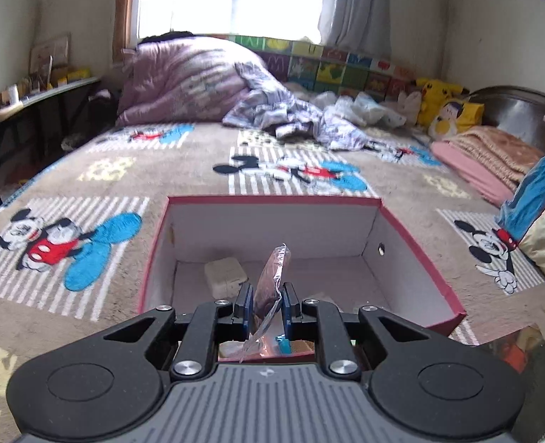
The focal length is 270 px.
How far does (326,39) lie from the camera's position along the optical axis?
4.144 feet

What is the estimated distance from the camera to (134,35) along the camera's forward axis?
1.172m

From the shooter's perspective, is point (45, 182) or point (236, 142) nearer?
point (45, 182)

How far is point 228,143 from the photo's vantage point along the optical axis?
2.526ft

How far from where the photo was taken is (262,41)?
1.256 m

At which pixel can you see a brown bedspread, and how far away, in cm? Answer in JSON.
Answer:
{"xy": [184, 177], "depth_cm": 55.4}

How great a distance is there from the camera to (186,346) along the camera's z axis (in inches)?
2.59

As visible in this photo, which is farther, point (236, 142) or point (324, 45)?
point (324, 45)

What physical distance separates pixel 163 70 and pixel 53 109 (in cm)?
108.1

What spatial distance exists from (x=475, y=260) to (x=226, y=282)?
0.475 metres

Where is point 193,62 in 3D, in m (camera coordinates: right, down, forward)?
(-0.325, -0.666, 0.934)

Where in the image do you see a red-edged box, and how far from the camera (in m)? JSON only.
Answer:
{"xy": [423, 258], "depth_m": 0.247}

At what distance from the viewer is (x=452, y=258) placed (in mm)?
414

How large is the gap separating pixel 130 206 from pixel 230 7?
144.4 cm

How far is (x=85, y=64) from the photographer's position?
115.3 cm

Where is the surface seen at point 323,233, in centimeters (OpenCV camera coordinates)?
(6.8, 1.5, 34.9)

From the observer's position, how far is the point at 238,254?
1.130ft

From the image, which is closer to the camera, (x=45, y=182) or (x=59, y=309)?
(x=59, y=309)

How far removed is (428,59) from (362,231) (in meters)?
1.832
